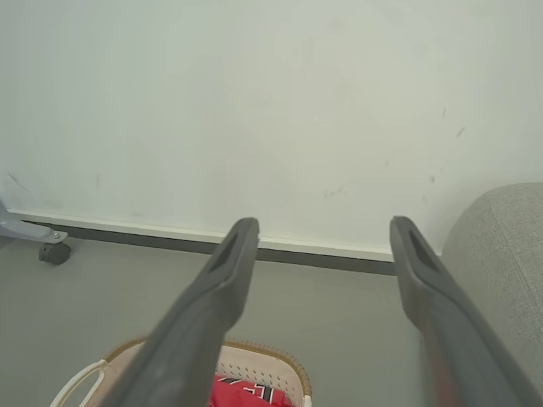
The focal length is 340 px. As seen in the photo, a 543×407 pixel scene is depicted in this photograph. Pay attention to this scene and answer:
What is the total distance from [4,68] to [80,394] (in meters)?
0.683

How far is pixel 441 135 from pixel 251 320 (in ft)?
1.692

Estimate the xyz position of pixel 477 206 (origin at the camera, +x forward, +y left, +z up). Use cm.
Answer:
(42.0, -29.1, -0.3)

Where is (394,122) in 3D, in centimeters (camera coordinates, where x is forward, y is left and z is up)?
(55.8, -21.5, 14.6)

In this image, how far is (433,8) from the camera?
1.502 feet

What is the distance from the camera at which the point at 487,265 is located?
1.113 feet

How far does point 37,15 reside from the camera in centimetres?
69.9

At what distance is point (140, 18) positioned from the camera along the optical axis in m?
0.630

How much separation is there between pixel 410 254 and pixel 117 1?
721 mm

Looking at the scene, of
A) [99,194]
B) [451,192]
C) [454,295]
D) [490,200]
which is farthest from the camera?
[99,194]

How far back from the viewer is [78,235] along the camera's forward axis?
3.233 ft

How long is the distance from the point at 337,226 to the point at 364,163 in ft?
0.524

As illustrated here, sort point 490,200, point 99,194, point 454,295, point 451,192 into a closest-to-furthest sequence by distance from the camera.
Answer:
1. point 454,295
2. point 490,200
3. point 451,192
4. point 99,194

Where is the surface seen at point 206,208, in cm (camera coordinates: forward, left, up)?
(80.4, 14.7, -1.2)

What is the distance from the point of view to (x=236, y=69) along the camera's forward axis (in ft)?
2.012

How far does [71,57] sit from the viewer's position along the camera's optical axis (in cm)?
72.0

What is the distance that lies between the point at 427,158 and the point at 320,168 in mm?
206

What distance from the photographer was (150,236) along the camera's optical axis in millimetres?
905

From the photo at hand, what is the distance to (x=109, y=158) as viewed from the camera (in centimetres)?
82.2

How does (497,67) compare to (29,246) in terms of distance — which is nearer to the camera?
(497,67)

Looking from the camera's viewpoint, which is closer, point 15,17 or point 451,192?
point 451,192

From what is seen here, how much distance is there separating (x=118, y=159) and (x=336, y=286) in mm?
569
